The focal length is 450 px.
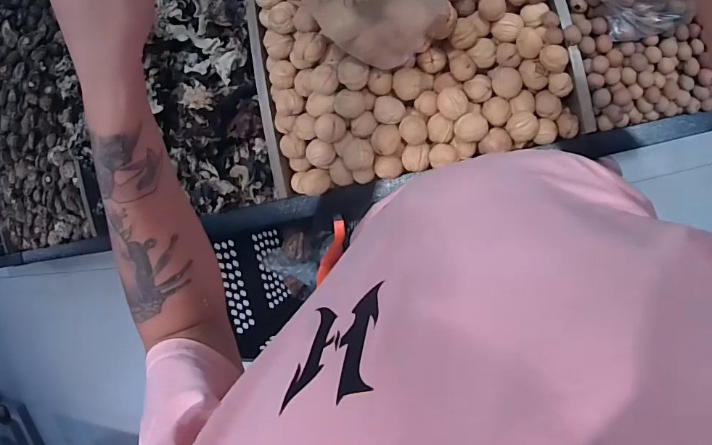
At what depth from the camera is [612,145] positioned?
47.9cm

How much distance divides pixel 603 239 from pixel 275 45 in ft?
1.477

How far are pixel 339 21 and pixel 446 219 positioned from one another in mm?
232

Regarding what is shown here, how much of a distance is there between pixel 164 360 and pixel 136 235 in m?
0.098

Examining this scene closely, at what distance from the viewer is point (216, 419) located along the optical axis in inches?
9.44

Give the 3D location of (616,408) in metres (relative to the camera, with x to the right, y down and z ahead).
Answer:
(0.102, 0.079, 0.147)

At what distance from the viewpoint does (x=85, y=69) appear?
20.5cm

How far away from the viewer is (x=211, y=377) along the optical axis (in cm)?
28.4

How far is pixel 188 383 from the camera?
27.6 cm

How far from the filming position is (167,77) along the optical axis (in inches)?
22.05

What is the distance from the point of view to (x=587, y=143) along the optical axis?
1.595 feet

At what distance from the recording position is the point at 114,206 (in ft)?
0.887

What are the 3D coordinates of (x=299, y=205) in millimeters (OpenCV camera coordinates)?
(-78, -23, 610)

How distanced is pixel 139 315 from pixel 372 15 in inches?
15.59

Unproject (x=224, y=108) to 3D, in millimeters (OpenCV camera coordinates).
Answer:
(-181, -151, 574)

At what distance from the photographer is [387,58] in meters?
0.455
